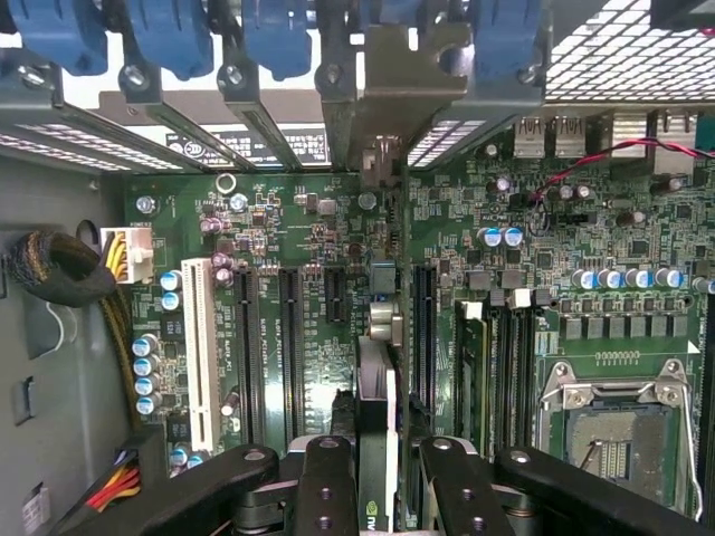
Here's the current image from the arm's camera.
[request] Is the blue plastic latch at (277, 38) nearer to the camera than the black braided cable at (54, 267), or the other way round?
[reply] Of the black braided cable at (54, 267) and the blue plastic latch at (277, 38), the camera is closer to the blue plastic latch.
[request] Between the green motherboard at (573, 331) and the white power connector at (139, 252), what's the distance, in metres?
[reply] The straight-line distance between the green motherboard at (573, 331) and the white power connector at (139, 252) is 0.198 metres.
